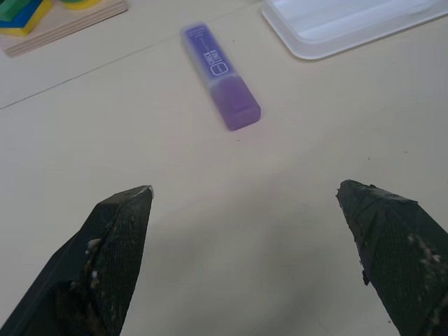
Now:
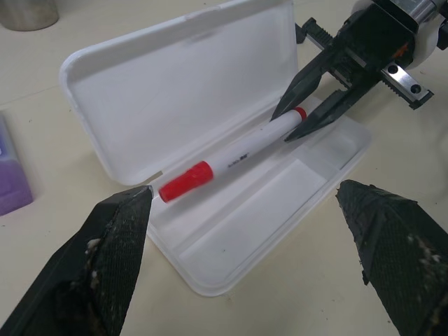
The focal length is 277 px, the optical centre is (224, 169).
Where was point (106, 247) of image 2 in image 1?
on the gripper
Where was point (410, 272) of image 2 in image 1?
on the gripper
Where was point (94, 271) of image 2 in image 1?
on the gripper
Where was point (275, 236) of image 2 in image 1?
out of view
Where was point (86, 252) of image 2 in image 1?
on the gripper
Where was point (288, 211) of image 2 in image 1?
out of view
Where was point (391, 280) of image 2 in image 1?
on the gripper
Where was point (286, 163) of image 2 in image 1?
out of view
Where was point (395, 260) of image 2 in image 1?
on the gripper
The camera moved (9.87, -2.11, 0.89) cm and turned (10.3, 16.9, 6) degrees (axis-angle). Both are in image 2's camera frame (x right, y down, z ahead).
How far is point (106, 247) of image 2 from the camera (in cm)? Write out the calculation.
In image 1: it moves with the camera, so can't triangulate
Depth ≈ 6.5 cm
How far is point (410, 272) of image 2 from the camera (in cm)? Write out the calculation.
In image 1: it moves with the camera, so can't triangulate
Depth ≈ 6.5 cm
